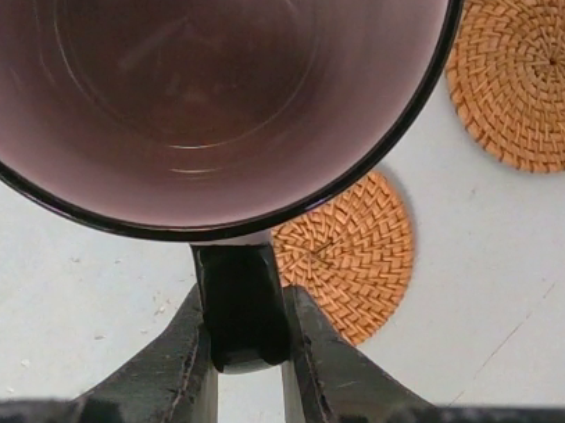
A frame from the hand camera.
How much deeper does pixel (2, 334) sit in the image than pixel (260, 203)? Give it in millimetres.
149 millimeters.
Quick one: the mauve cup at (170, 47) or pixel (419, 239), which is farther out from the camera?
Pixel (419, 239).
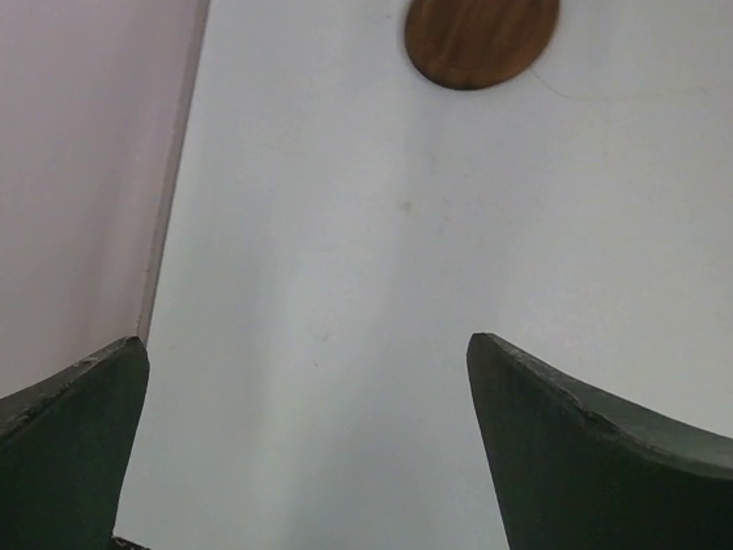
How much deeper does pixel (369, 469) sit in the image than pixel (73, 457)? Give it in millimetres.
220 millimeters.
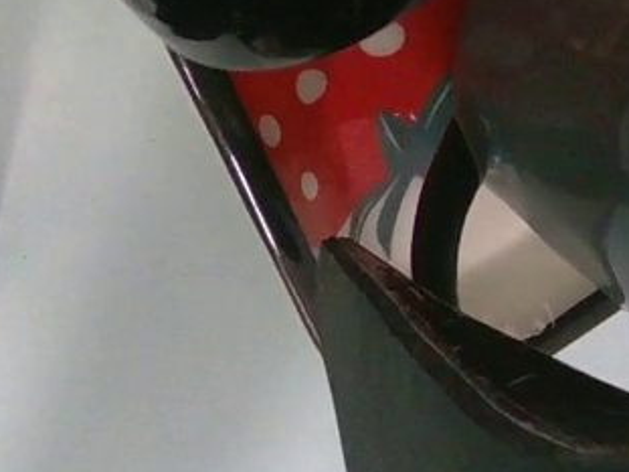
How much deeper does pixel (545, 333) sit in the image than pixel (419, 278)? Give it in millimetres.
40 millimeters.
